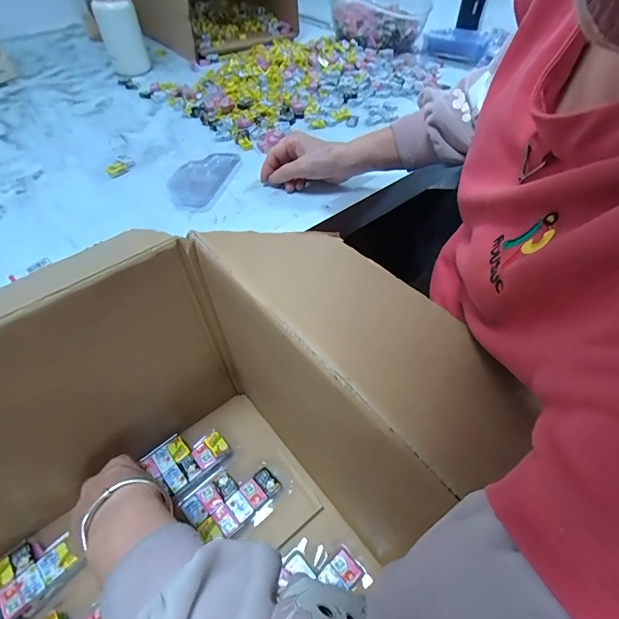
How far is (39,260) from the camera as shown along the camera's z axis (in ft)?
1.408

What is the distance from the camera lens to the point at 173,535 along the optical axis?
0.714 feet

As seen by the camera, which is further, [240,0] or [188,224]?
[240,0]

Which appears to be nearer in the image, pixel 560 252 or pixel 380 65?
pixel 560 252

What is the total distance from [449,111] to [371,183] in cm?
13.7

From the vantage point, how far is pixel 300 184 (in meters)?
0.516

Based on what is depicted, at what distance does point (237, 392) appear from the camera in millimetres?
467

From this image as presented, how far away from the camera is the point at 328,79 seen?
0.751 meters

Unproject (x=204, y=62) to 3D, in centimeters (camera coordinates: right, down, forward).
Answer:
(-23.8, -56.0, 85.2)

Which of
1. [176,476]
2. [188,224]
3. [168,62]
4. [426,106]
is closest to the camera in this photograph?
[176,476]

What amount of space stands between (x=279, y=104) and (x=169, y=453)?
23.63 inches

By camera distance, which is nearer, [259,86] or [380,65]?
[259,86]

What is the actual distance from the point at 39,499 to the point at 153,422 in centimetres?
11.3

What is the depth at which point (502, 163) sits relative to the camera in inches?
10.33

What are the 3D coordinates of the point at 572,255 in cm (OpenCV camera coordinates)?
(11.6, -2.4, 16.5)

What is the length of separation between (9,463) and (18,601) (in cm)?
12.4

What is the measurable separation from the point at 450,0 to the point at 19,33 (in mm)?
1540

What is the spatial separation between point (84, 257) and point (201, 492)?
27.2 cm

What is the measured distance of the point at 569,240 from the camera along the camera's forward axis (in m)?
0.168

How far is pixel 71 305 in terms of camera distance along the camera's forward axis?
0.261 meters

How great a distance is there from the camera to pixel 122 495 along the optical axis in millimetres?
267

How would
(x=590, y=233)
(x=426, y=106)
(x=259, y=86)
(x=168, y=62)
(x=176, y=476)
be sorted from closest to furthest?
1. (x=590, y=233)
2. (x=176, y=476)
3. (x=426, y=106)
4. (x=259, y=86)
5. (x=168, y=62)

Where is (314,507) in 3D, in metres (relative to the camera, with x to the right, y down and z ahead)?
(0.005, 0.199, 0.376)
